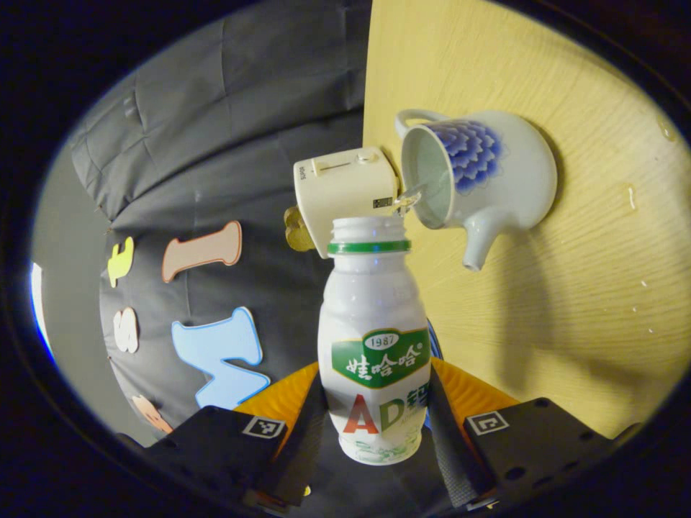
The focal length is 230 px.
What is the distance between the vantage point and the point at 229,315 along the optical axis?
1.687ft

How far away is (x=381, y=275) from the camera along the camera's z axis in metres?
0.090

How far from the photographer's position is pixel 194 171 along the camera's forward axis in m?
0.614

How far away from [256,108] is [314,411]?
93.1cm

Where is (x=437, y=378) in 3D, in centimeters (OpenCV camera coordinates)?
(4.6, 7.0, 9.7)

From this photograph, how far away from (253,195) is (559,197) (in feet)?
2.376

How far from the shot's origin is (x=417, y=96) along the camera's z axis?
0.616ft

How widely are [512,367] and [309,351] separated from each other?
1.330ft

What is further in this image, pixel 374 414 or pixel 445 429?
pixel 374 414

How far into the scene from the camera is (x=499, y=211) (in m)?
0.085

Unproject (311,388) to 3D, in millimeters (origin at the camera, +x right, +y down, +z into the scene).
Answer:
(-19, 72, 96)

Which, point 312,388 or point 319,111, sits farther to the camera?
point 319,111

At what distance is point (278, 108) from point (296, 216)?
0.554m

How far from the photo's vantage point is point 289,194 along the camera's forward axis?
65.9cm

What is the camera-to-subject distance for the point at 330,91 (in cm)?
57.4

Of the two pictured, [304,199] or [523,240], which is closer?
[523,240]

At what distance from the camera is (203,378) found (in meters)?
0.455

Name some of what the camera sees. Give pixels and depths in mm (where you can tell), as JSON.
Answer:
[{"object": "open teapot", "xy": [481, 173], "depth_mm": 79}, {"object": "water bottle", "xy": [375, 338]}]
